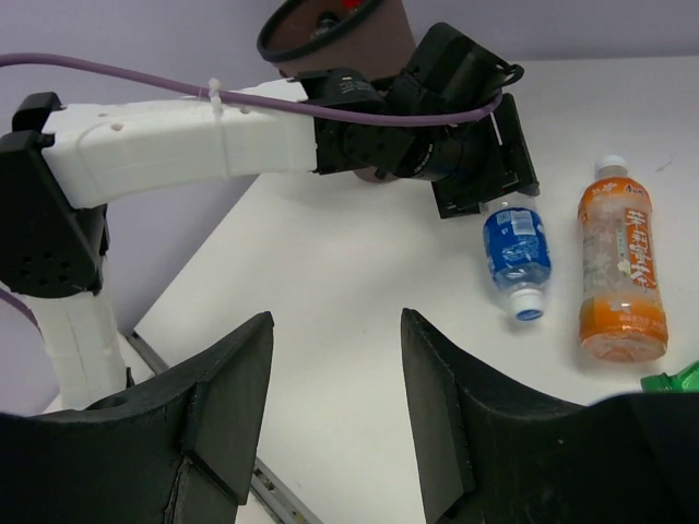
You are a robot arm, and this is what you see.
Input: Which of the blue-labelled bottle seen at 513,229 or the orange bottle seen at 623,316 could be slid right, as the camera sees it, without getting any closer to the other?
Output: the orange bottle
Input: If you covered the half of the photo that doesn't show the blue-labelled bottle seen at 513,229, which half would stay visible, left or right?
Output: right
Input: If you covered the right half of this photo with your hand, would most of the green bottle seen at 683,382 still be visible?
Output: no
Input: The orange bottle seen at 623,316 would vanish from the frame earliest under a pan in which direction, left or right?
Output: left
